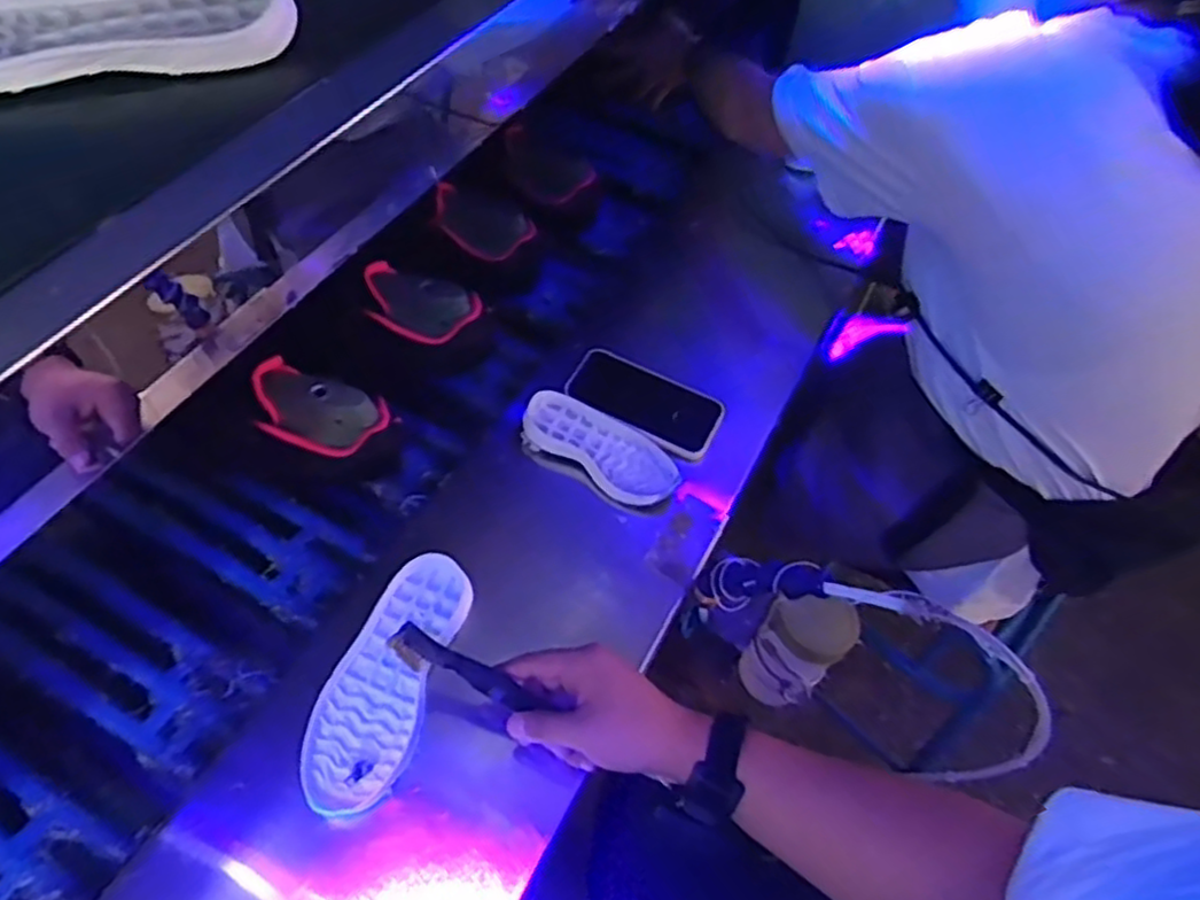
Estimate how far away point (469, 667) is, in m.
0.554
